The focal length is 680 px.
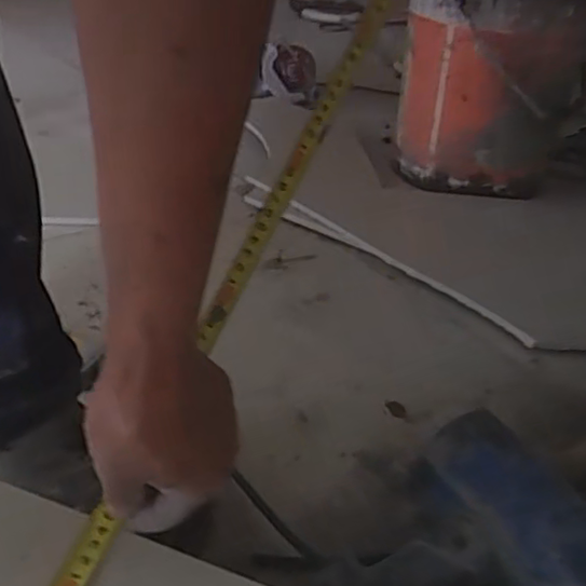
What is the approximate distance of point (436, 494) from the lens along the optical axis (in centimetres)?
45.7

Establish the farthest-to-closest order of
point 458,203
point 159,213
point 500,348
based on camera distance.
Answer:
1. point 458,203
2. point 500,348
3. point 159,213

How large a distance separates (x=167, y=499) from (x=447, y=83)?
29.03 inches

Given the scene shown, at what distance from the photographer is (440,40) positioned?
0.92m

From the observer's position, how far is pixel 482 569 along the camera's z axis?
40.5cm

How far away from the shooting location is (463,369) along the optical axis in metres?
0.69

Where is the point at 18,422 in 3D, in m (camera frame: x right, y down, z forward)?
(-0.179, 0.085, 0.448)

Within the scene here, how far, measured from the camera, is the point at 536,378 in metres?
0.66

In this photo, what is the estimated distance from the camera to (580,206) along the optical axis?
37.01 inches

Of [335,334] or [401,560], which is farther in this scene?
[335,334]

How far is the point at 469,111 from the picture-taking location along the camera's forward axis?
0.92 meters

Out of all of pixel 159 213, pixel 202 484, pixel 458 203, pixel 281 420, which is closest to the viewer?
pixel 159 213

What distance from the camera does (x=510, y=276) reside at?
1.11 metres

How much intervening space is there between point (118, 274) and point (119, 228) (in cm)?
2.4

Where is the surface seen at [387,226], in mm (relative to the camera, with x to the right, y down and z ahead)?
(207, -145, 1462)

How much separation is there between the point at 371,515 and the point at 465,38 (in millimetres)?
633

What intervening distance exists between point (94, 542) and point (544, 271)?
0.82 m

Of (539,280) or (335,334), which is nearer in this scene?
(335,334)

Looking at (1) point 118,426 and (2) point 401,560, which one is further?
(2) point 401,560

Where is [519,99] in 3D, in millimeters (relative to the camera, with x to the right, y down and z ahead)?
(300, -255, 887)

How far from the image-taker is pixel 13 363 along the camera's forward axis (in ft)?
1.49

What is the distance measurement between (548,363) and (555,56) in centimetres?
55.8

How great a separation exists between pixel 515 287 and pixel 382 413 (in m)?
0.56
